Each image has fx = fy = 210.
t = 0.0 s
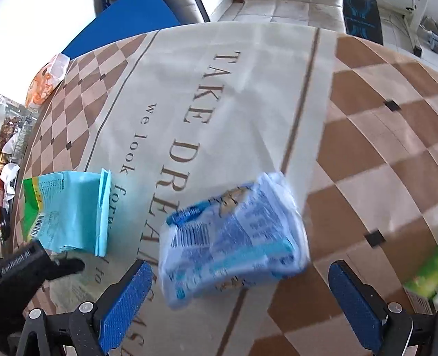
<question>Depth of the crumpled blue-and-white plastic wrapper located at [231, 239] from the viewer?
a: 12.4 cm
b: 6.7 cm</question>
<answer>a</answer>
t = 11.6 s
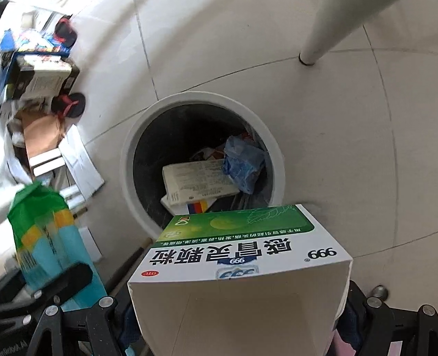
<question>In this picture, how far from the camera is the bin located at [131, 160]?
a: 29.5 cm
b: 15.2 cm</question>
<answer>a</answer>
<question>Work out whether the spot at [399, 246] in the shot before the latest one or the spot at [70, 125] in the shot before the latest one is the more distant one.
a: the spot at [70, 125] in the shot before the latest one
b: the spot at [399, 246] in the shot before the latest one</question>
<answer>a</answer>
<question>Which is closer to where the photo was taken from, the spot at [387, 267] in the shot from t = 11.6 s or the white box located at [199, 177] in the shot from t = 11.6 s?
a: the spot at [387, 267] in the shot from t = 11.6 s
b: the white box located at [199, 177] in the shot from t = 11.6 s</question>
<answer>b</answer>
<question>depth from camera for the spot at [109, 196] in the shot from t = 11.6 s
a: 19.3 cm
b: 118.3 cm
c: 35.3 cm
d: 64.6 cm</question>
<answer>d</answer>
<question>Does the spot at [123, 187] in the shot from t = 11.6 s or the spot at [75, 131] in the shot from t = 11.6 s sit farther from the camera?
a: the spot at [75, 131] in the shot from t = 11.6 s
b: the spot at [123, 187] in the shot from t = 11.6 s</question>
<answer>a</answer>
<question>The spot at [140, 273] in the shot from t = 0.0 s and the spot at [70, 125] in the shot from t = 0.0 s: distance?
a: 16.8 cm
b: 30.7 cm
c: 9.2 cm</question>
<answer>b</answer>
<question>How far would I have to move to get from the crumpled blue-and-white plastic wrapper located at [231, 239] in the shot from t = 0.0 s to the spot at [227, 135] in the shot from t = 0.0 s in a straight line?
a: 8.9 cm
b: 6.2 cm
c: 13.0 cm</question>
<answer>a</answer>
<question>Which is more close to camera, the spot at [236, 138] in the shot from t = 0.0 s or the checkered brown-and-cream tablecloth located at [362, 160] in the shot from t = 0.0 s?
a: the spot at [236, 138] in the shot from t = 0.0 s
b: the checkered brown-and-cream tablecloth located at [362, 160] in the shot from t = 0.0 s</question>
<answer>b</answer>
